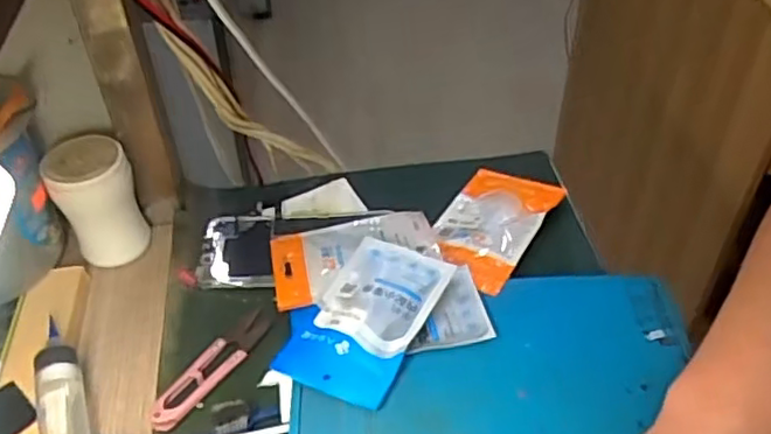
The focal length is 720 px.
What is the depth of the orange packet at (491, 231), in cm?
53.5
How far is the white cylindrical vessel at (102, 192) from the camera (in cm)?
51.3
